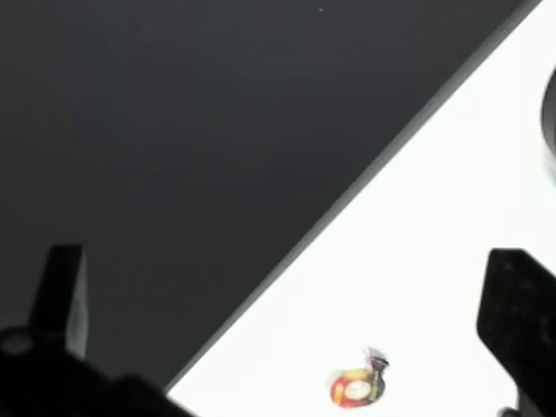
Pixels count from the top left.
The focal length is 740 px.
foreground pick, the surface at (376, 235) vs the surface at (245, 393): surface at (376, 235)
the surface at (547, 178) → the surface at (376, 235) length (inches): 6.4
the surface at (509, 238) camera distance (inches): 30.9
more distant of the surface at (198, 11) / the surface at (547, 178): surface at (547, 178)
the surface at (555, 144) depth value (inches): 26.9
